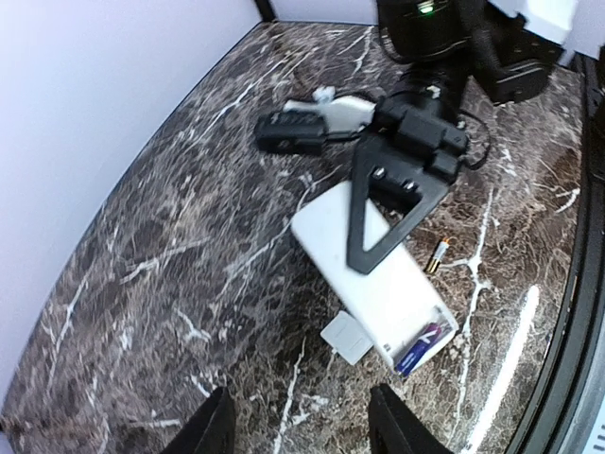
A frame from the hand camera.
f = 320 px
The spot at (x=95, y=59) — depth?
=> 45.0 centimeters
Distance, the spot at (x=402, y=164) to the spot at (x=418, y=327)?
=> 10.6 centimeters
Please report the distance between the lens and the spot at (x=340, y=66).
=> 51.4 centimeters
